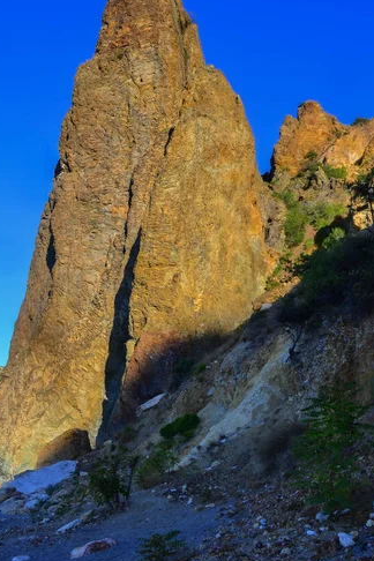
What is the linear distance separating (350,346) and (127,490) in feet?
23.1

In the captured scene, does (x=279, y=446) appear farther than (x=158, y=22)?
No

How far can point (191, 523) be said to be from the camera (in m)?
9.65

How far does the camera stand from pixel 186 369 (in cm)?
2628

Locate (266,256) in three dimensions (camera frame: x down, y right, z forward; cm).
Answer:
(-166, 553, 3561)

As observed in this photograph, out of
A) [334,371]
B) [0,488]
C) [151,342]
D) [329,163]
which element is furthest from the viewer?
[329,163]

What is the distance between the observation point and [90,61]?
3967 cm

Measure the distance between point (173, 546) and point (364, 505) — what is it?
3001 mm

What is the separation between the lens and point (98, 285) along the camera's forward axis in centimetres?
3556

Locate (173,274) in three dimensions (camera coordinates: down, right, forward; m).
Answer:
(-0.38, -0.78, 29.89)

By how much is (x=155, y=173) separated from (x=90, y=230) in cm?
636

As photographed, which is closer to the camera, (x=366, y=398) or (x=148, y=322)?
(x=366, y=398)

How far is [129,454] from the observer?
20.9 metres

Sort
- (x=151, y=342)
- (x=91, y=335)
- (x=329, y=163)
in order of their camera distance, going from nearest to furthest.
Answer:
(x=151, y=342)
(x=91, y=335)
(x=329, y=163)

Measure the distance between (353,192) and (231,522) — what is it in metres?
34.4

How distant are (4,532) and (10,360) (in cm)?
2810

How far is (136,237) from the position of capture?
3422 centimetres

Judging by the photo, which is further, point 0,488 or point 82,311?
point 82,311

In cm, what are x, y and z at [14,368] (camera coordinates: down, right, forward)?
(650, -1271, 3791)

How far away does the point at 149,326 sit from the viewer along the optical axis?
29.3 m

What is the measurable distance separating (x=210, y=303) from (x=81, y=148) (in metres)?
17.0

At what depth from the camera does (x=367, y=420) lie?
984 centimetres

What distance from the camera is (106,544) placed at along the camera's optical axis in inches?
371
